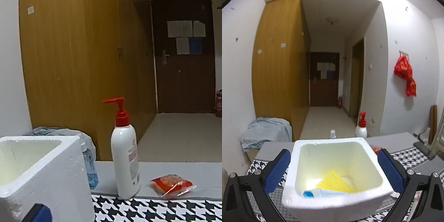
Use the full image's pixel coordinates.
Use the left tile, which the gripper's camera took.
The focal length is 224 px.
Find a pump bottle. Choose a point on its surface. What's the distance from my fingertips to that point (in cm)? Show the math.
Where the fingertips would meet: pixel (145, 203), depth ~ 12.9 cm
Pump bottle: pixel (125, 160), depth ~ 41.4 cm
Forward = object depth - fingertip depth = 41.4 - 12.9 = 28.5 cm
Right of the fingertips ~ -3.5 cm
Down from the fingertips ~ -0.2 cm
Distance = sqrt(forward**2 + right**2 + down**2) = sqrt(28.5**2 + (-3.5)**2 + (-0.2)**2) = 28.7 cm
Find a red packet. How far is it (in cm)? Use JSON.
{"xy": [172, 184], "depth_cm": 43.8}
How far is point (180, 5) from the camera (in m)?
3.251
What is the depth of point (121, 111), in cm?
41.0
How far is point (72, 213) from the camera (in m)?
0.303
